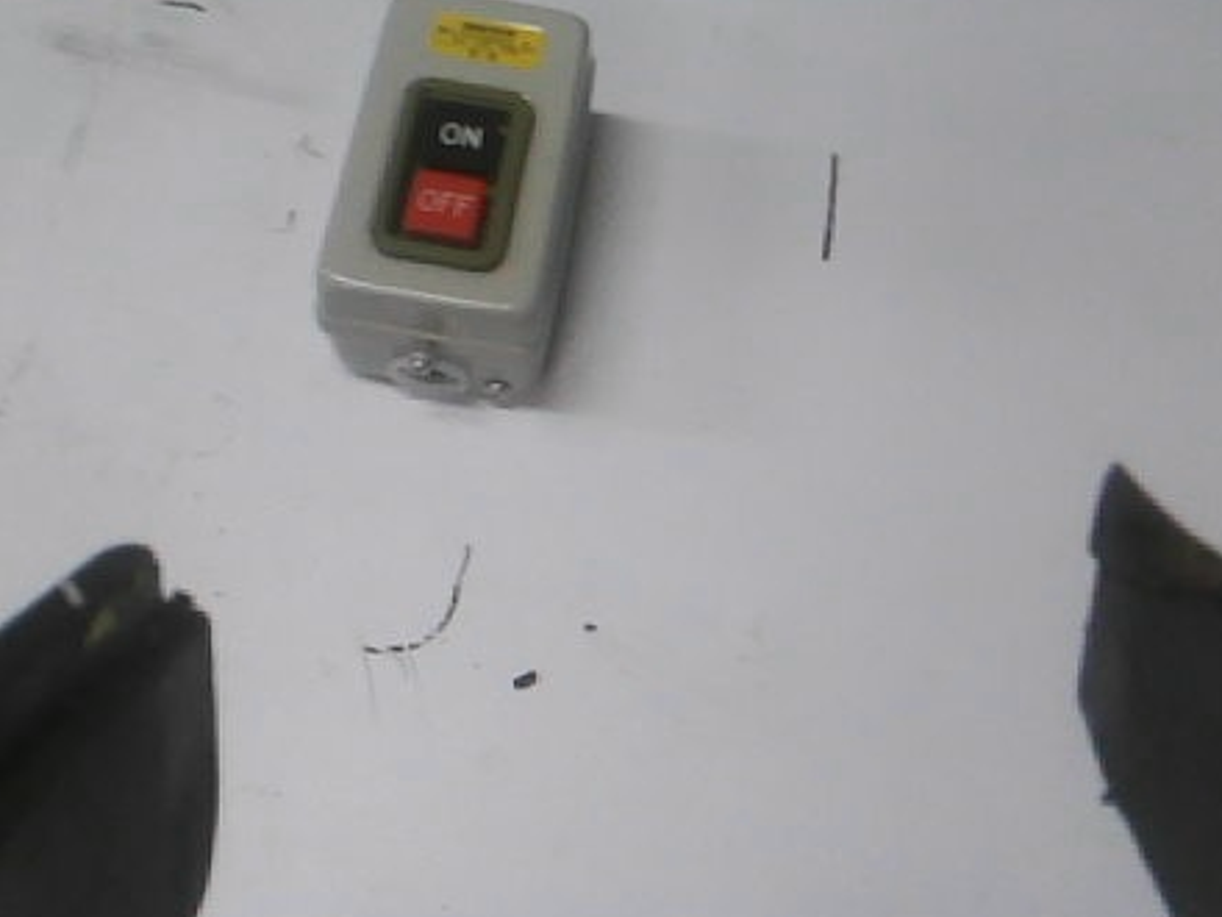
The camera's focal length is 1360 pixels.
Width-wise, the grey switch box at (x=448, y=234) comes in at 59 mm.
